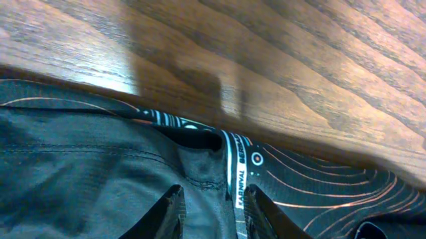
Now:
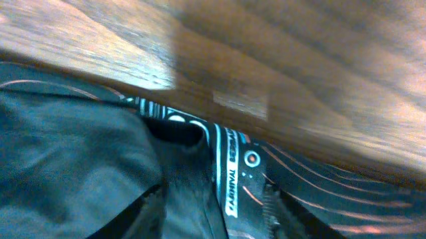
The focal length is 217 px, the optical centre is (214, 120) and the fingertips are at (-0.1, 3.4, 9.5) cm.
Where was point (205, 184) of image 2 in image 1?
[224, 183]
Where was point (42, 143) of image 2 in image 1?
[55, 157]
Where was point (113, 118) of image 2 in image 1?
[126, 129]
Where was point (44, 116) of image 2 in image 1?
[53, 131]
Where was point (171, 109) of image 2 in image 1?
[184, 119]
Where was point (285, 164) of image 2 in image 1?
[281, 161]
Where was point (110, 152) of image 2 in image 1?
[125, 161]
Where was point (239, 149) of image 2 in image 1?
[246, 151]
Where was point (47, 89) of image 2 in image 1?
[55, 105]
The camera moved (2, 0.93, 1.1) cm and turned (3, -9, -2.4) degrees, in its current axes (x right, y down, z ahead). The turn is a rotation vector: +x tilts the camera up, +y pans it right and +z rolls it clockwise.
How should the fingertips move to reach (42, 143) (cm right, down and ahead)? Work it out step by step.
Same point in image 1: (55, 157)
Lens distortion: small
With the camera's turn undone = (55, 157) rotated by (-3, 9, 2.4) degrees = (100, 159)
Disparity in x = 100 - 42 = 58 px
Pixels from centre = 100 - 214 = -114 px
Depth = (focal length * move right - pixels from centre * move ahead) / disparity = (217 * 2 - (-114) * 1.1) / 58 = (434 - (-125.4)) / 58 = 559.4 / 58 = 9.6 cm
Right of the camera = (x - centre x) * depth / focal length = (42 - 214) * 9.6 / 217 = -7.6 cm
Down from the camera = (y - centre y) * depth / focal length = (143 - 120) * 9.6 / 217 = 1.0 cm
From the fingertips = (right, down, depth) - fingertips = (-7.6, 1.0, 9.6) - (-0.1, 3.4, 9.5) = (-7.5, -2.4, 0.1) cm
Between the fingers? no
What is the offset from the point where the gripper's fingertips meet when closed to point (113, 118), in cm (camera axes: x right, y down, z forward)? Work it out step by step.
Same point in image 1: (126, 129)
Lens distortion: small
With the camera's turn undone = (126, 129) rotated by (-3, 9, 2.4) degrees = (163, 137)
Disparity in x = 163 - 113 = 50 px
Pixels from centre = 163 - 214 = -51 px
Depth = (focal length * move right - pixels from centre * move ahead) / disparity = (217 * 2 - (-51) * 1.1) / 50 = (434 - (-56.1)) / 50 = 490.1 / 50 = 9.8 cm
Right of the camera = (x - centre x) * depth / focal length = (113 - 214) * 9.8 / 217 = -4.6 cm
Down from the camera = (y - centre y) * depth / focal length = (118 - 120) * 9.8 / 217 = -0.1 cm
From the fingertips = (right, down, depth) - fingertips = (-4.6, -0.1, 9.8) - (-0.1, 3.4, 9.5) = (-4.5, -3.5, 0.3) cm
Between the fingers? no
